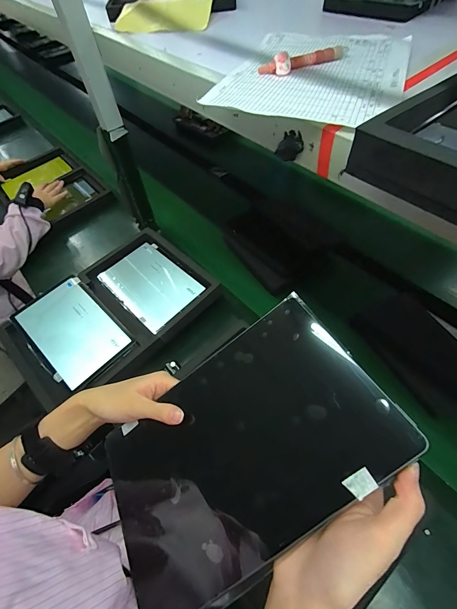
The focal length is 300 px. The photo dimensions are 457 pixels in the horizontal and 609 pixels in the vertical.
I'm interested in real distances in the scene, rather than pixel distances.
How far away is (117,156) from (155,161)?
0.815 m

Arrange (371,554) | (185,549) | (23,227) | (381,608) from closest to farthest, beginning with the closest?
(371,554), (185,549), (381,608), (23,227)

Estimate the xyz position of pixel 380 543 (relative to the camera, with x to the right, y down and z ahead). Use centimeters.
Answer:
(9.4, 14.8, 18.7)

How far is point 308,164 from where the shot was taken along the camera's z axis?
0.345 metres

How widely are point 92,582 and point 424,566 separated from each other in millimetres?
511

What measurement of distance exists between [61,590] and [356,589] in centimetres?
18.0

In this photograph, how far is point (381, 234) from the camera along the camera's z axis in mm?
939

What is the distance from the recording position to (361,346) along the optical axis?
65.8cm

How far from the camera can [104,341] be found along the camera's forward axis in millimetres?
659

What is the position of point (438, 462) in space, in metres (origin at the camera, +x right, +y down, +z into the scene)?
(0.368, 0.277, 0.531)

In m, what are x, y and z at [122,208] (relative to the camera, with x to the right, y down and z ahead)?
(-0.352, -0.319, 1.012)

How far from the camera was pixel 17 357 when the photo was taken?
69.9 cm

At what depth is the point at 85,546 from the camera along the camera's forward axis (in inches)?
9.02

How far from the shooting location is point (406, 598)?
44.2cm

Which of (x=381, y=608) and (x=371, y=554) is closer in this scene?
(x=371, y=554)

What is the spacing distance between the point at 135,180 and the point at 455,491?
0.941 m

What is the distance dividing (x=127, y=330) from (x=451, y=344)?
71.8cm

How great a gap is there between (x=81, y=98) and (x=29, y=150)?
1.852 feet

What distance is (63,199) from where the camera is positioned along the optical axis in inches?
42.86

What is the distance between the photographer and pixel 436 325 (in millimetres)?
701

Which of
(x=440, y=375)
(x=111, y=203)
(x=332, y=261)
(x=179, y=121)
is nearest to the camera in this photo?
(x=440, y=375)

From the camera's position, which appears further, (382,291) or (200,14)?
(382,291)

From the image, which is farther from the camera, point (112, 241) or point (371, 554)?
point (112, 241)
